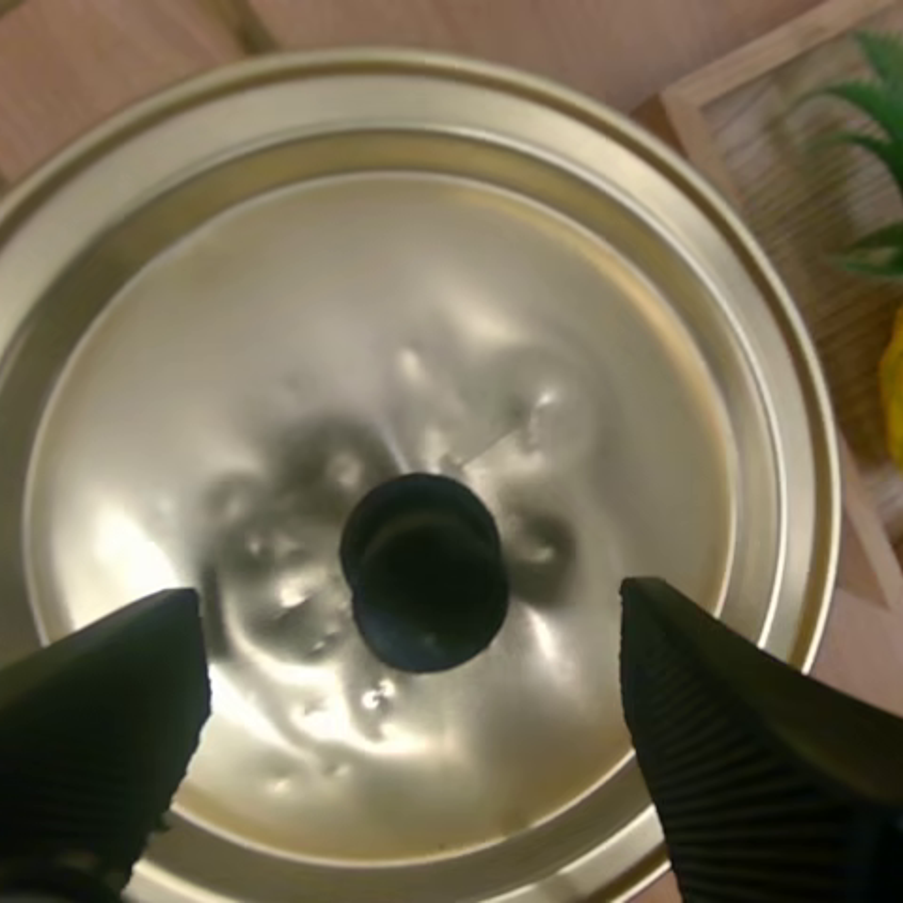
The pot @ (636, 414) should sit in the middle of the final image. Trimming is not allowed, only adding canvas: which side, right or left? Answer in JSON. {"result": "right"}
After flipping this image so top swaps with bottom, is the pot @ (636, 414) on the left or right? Answer in JSON. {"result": "right"}
